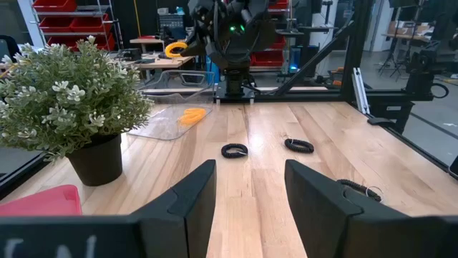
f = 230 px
1. In the left-right direction, how far is the pink bin at (54, 201) from the fingers, in centimeters?
22.1 left
2. how far forward along the gripper's pointing direction is the pink bin at (54, 201) relative to the finger tips
(Unit: centimeters)
13.1
